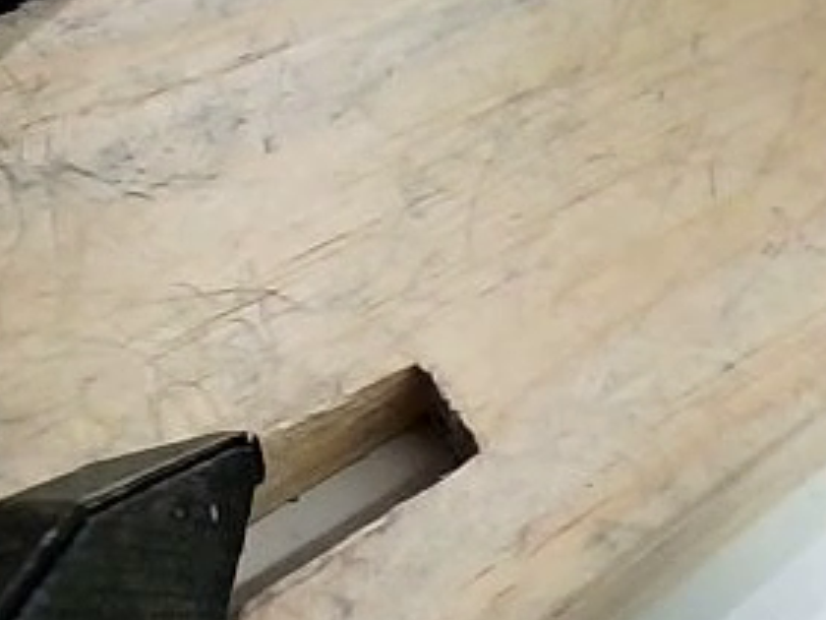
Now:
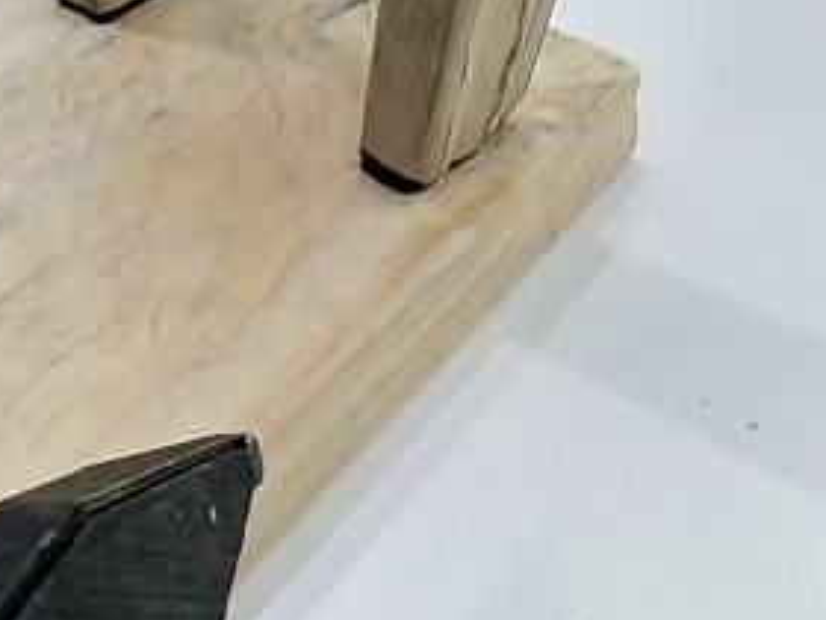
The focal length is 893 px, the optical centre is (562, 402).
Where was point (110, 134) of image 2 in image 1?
out of view
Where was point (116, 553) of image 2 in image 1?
on the gripper
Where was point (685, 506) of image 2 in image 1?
out of view
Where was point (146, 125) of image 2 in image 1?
out of view
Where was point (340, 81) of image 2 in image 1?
out of view
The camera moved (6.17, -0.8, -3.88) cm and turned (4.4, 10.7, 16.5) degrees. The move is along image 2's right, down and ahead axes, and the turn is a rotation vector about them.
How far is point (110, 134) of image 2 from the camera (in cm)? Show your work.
In image 1: out of view, so can't triangulate
Estimated depth ≈ 18.4 cm
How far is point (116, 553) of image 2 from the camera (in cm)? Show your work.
In image 1: it moves with the camera, so can't triangulate
Estimated depth ≈ 7.3 cm
